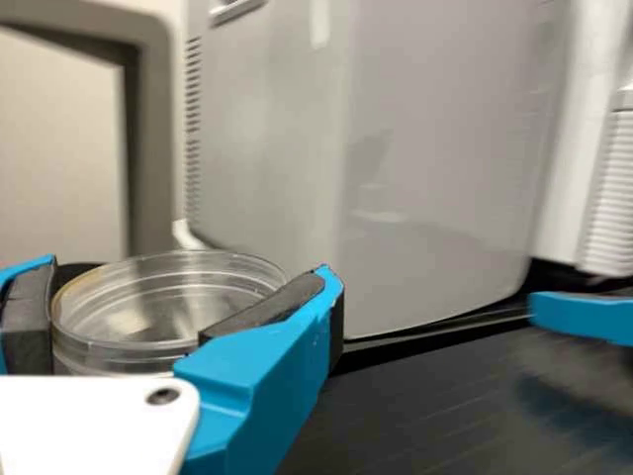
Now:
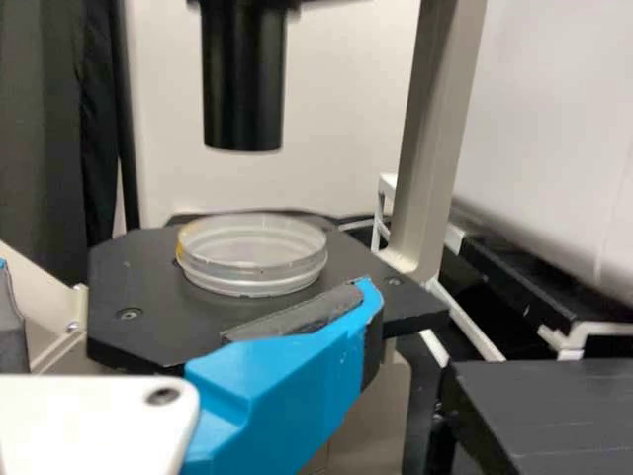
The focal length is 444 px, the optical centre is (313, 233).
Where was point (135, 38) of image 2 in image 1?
out of view
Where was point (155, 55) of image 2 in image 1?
out of view
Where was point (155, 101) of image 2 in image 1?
out of view
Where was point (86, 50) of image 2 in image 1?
out of view
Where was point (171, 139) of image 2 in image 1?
out of view
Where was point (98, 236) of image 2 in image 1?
out of view
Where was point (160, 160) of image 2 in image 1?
out of view
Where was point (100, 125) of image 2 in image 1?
out of view
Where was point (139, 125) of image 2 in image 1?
out of view
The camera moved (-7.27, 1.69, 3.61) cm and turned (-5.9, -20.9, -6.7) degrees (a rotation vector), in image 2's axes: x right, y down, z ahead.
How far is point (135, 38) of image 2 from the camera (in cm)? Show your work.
Match in image 1: out of view, so can't triangulate
Depth: about 88.5 cm
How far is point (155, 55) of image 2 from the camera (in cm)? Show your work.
Match in image 1: out of view, so can't triangulate
Depth: about 90.2 cm
